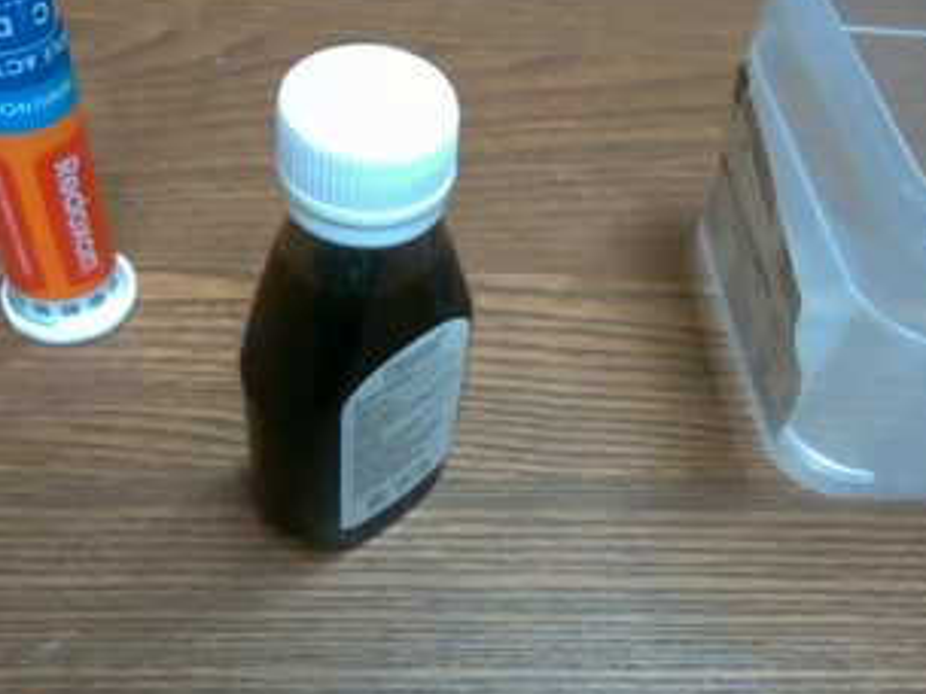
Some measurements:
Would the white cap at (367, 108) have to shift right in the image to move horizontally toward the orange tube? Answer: no
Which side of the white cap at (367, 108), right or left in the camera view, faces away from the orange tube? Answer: right
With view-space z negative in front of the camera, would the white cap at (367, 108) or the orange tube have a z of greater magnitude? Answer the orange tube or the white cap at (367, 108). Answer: the orange tube
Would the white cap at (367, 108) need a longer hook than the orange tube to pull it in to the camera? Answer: no
